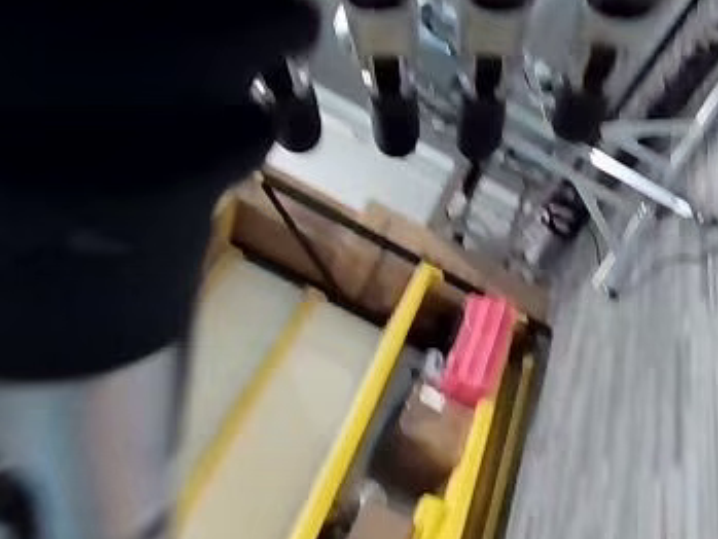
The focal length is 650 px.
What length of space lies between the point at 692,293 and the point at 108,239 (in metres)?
1.645

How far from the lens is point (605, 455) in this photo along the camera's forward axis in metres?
1.552

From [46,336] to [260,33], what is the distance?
7.5 cm

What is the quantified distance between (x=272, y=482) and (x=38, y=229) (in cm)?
216.4

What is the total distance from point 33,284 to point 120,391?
0.149 feet

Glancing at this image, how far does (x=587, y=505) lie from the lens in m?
1.518

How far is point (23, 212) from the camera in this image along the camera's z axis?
0.276 feet

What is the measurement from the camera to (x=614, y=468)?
1475 millimetres

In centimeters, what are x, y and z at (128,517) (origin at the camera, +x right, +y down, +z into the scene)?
(-6.2, 6.7, 17.6)

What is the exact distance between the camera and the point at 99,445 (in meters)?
0.156

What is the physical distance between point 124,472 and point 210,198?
8.3 cm

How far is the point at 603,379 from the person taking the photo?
176.1 centimetres

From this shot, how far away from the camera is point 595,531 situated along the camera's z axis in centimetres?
142.3

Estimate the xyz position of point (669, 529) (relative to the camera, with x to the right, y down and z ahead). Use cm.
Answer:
(58.8, 49.3, 116.5)

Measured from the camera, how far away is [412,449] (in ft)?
6.359

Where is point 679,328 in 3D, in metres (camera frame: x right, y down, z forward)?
(0.768, 0.141, 1.493)

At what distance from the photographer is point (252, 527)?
2.011 metres
